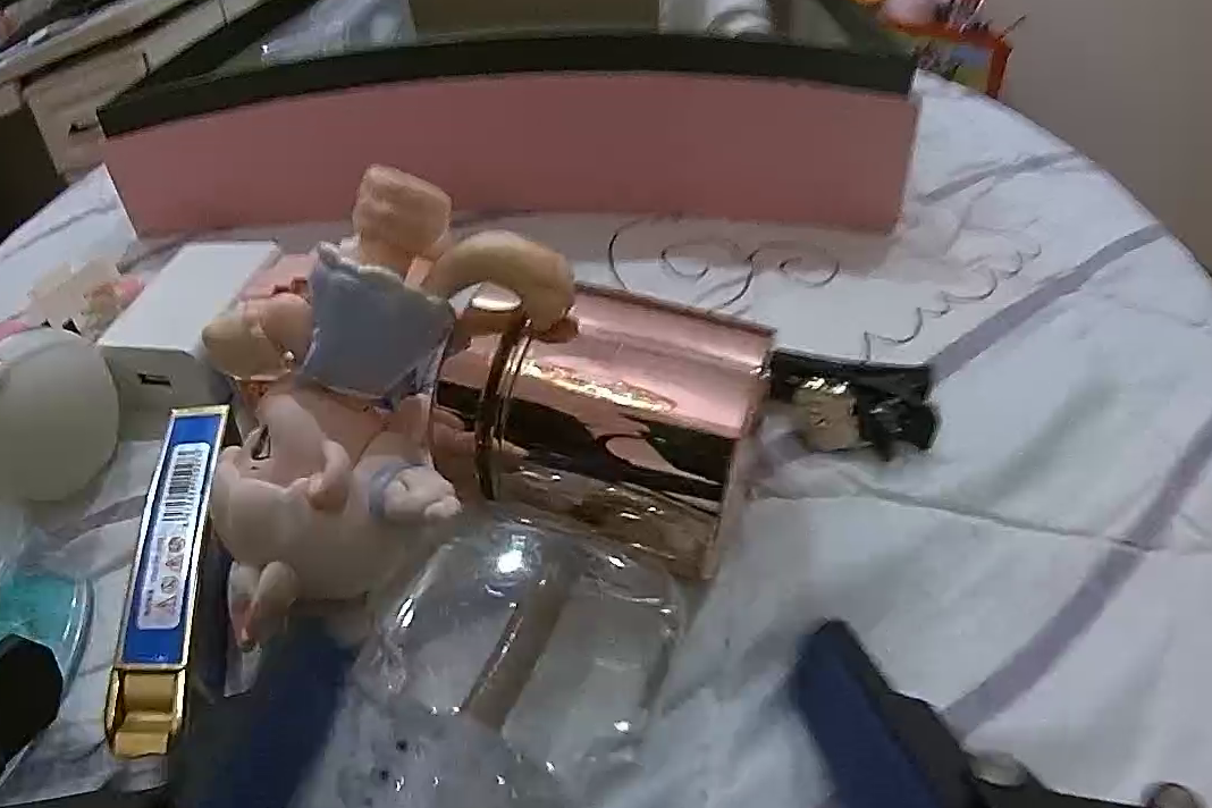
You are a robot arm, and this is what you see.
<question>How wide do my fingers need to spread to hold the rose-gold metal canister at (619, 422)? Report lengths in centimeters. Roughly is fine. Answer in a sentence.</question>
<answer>It measures about 5 centimetres.</answer>
